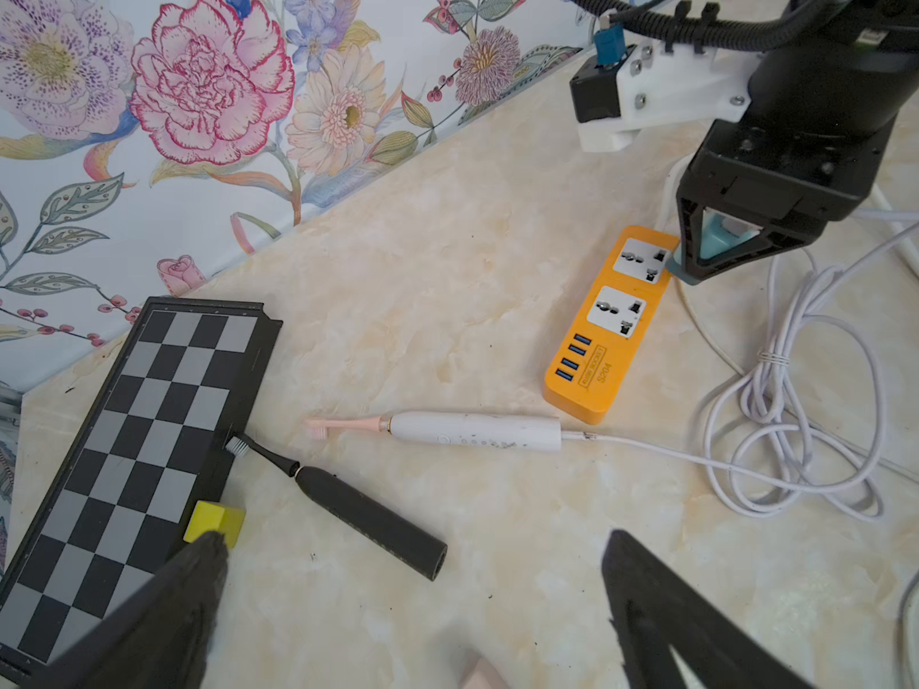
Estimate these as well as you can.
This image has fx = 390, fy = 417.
If you want to line up with the yellow block at (212, 518), is it a left or a right move? Use a full sentence.
=> Compared with the jaws, the yellow block at (212, 518) is off to the left.
Should you shift left or right to be lined up with the black toothbrush? Use a full sentence.
=> The black toothbrush is positioned to the gripper's left.
Under 180 mm from my fingertips to the chessboard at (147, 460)? Write 1 for yes and 0 for no.
=> 0
What is the projected distance from the fingertips to the yellow block at (212, 518) along the approach direction in millimeters? Use a full sentence.
=> The along-axis distance from the fingertips to the yellow block at (212, 518) works out to 154 mm.
